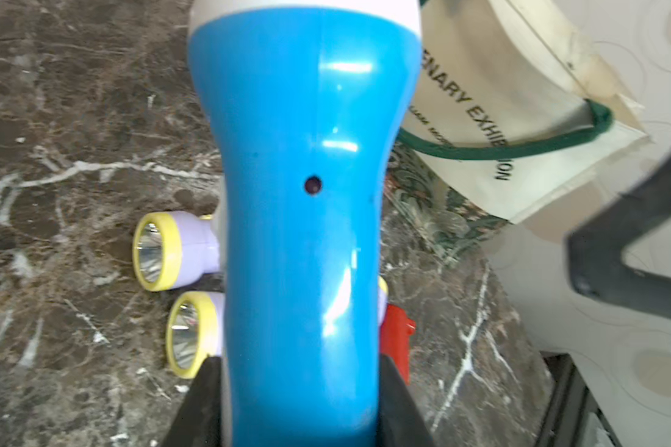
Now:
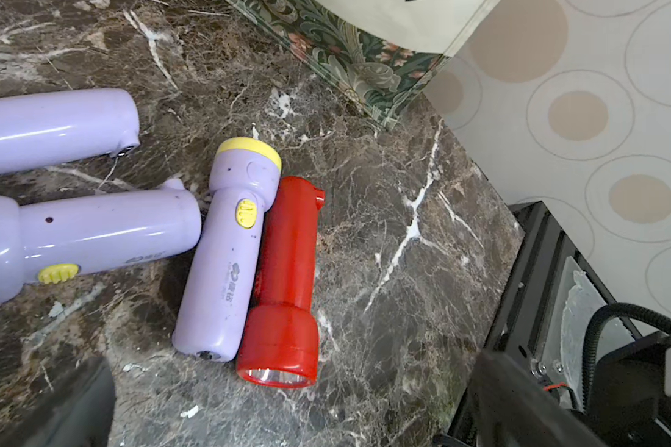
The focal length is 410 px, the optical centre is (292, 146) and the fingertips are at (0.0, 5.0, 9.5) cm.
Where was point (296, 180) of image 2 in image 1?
[393, 307]
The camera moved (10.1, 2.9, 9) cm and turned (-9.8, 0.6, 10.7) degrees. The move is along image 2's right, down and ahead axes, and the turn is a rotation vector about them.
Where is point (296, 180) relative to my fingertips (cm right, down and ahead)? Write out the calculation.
In image 1: (393, 307)
Lens distortion: small
Corrected for the turn = (393, 307) rotated by (9.8, -0.6, -10.7) degrees = (404, 211)
Shift in x = 404 - 296 = 108 px
Pixels from centre = 404 - 292 = 112 px
Depth = (focal length × move right - pixels from centre × move ahead) / shift = (410 × 10.1 - 112 × 9) / 108 = (4141 - 1008) / 108 = 3133 / 108 = 29.0 cm
Right of the camera ≈ 0.3 cm
Down from the camera ≈ 2.2 cm
From the fingertips = (right, down, depth) - fingertips = (0.3, 2.2, 29.0) - (0.0, 5.0, 9.5) = (0.3, -2.8, 19.5) cm
If I closed now, would that point be between the fingertips? no
